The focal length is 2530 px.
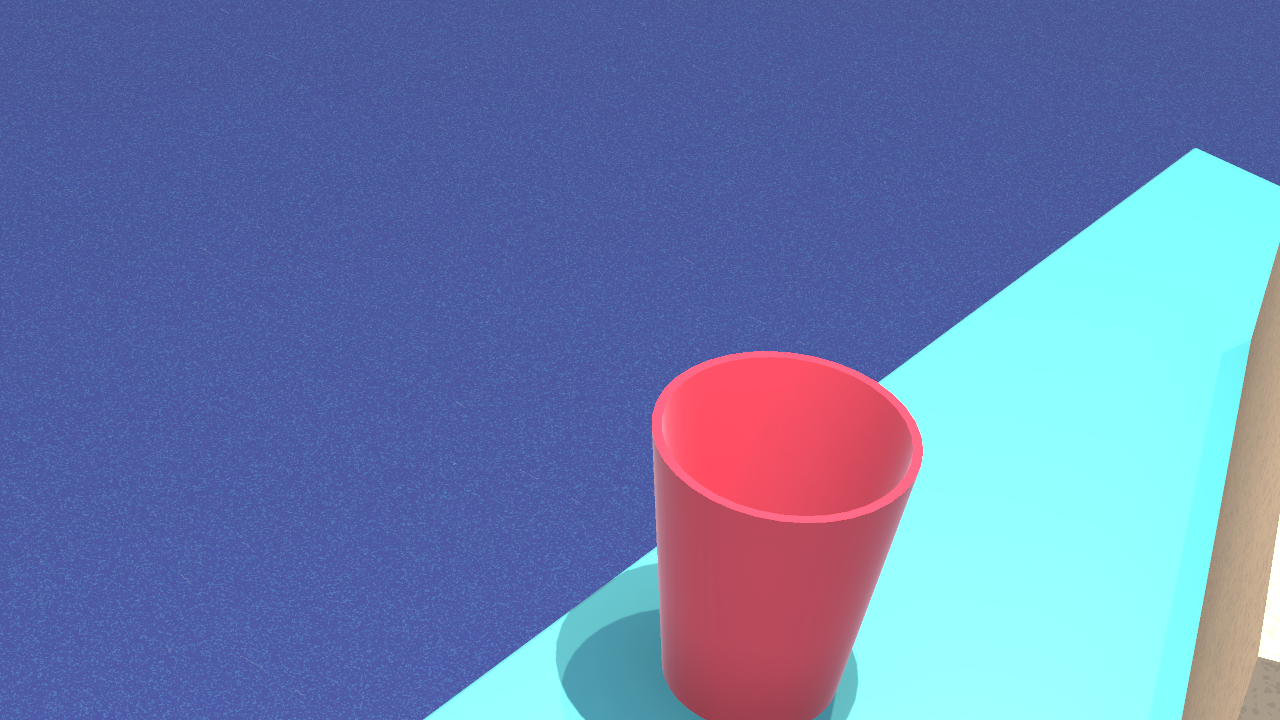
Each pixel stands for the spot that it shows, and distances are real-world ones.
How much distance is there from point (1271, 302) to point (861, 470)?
0.202m

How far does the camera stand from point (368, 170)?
2707mm

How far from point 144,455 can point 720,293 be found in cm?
62.4

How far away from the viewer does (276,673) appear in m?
2.091

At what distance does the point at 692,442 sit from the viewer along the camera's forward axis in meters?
0.776

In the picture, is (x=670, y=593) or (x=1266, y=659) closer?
(x=1266, y=659)

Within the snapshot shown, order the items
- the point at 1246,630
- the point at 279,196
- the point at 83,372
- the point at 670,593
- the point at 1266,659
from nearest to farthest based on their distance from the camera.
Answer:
the point at 1266,659 < the point at 1246,630 < the point at 670,593 < the point at 83,372 < the point at 279,196

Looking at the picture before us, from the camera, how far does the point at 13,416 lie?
2325 mm

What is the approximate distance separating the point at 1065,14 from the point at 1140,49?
0.362ft

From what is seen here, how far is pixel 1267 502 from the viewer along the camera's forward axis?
66.8 cm

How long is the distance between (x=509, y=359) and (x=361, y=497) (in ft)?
0.835

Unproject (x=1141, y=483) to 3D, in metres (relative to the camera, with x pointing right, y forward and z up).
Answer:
(0.178, 0.896, -0.044)

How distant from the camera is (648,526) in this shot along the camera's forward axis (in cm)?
228.2

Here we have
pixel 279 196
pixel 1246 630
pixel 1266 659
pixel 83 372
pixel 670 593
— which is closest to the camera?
pixel 1266 659

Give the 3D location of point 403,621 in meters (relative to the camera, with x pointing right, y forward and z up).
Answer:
(-0.202, 2.154, -0.223)

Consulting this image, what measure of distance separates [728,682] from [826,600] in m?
0.046

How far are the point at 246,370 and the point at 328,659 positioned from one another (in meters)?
0.403

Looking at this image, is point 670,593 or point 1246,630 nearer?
point 1246,630

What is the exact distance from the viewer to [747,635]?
2.457 ft

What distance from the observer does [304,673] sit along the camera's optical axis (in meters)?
2.093

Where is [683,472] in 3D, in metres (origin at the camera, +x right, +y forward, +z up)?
(0.013, 0.726, -0.032)

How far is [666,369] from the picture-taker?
97.32 inches
